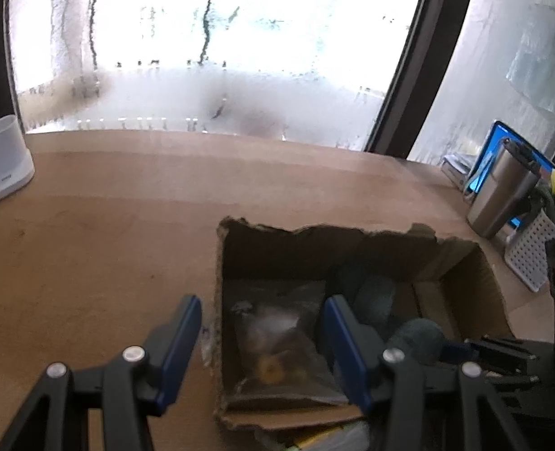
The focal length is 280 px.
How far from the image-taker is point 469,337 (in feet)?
0.725

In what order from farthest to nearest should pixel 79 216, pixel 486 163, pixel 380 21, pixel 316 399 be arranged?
pixel 486 163 > pixel 380 21 > pixel 79 216 > pixel 316 399

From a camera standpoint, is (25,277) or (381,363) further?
(25,277)

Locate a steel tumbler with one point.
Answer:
(501, 184)

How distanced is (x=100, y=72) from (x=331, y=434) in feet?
1.772

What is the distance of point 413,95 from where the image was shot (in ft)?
1.406

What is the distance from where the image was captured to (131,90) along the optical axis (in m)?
0.382

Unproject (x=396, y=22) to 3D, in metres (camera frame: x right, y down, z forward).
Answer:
(0.220, -0.364, 0.365)

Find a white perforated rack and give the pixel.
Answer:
(534,252)

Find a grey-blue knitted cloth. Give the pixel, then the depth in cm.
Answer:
(416,333), 17.9 cm

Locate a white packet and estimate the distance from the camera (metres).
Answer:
(326, 446), 0.110 metres

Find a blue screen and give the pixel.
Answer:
[488, 157]

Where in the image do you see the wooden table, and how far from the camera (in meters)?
(81, 234), 0.223 meters

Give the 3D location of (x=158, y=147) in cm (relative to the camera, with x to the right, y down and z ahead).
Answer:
(-16.6, -11.1, 35.4)

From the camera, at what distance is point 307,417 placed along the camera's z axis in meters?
0.111

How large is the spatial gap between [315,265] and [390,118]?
0.415m

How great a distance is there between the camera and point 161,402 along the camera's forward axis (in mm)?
59

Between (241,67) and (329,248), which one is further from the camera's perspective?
(241,67)

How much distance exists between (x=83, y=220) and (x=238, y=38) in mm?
346

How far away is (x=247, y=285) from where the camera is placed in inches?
8.37

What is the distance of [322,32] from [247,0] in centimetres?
13.3

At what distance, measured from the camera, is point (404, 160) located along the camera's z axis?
513 millimetres

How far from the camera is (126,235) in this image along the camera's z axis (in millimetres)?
238
